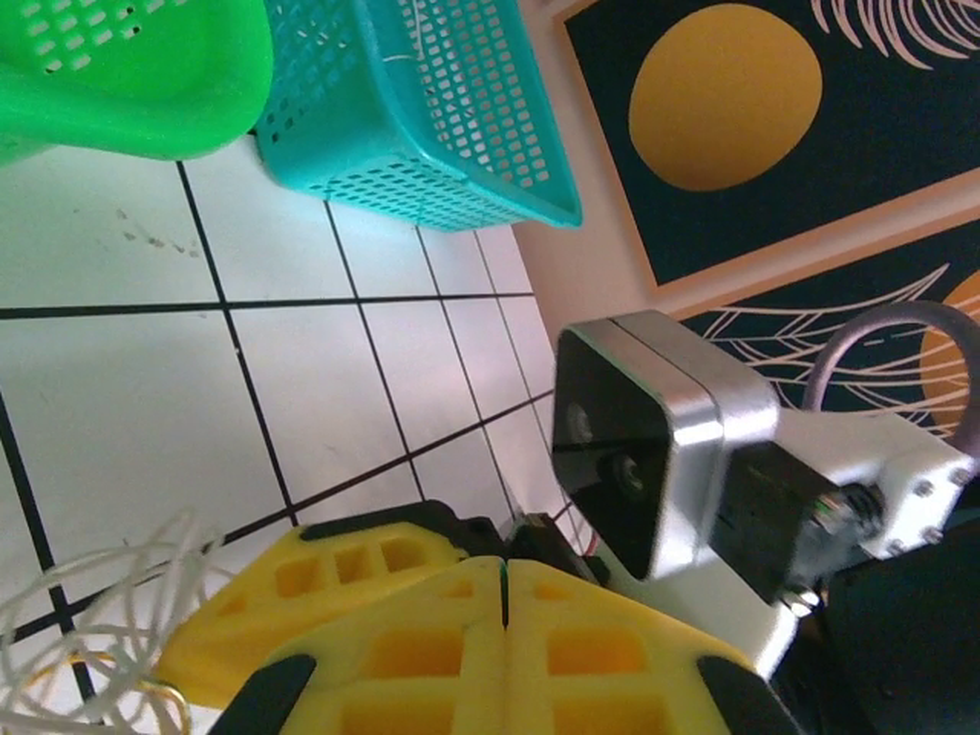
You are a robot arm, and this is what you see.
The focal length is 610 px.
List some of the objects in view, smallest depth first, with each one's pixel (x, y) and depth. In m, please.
- green plastic basket: [149, 78]; 0.202 m
- teal plastic basket: [437, 114]; 0.509 m

